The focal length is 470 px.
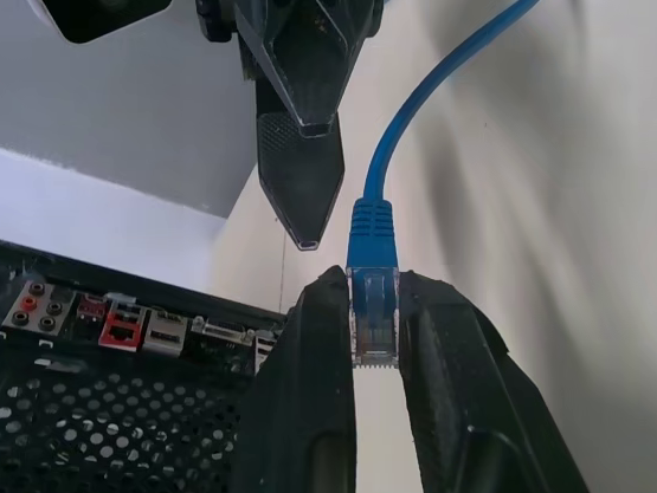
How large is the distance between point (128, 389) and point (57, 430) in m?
0.035

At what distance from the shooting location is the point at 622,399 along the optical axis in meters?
0.115

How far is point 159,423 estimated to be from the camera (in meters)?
0.216

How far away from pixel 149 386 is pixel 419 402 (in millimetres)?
190

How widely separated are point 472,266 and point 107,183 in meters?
0.884

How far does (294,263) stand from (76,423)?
230mm

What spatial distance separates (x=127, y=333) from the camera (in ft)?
0.810

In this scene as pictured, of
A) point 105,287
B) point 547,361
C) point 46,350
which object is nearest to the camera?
point 547,361

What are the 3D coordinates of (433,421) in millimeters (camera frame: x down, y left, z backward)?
(26, -16, -68)

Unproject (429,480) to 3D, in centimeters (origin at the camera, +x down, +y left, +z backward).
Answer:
(3.7, -1.6, -7.2)

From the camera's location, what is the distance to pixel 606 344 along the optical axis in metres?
0.122

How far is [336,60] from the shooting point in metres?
0.090

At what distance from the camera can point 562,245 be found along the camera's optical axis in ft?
0.473

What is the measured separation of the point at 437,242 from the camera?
8.26 inches

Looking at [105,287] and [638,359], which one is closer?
[638,359]

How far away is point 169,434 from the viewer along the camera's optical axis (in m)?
0.214

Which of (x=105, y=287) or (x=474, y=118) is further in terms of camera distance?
(x=105, y=287)

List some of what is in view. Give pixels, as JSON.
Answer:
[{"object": "blue ethernet cable", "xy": [373, 246]}]
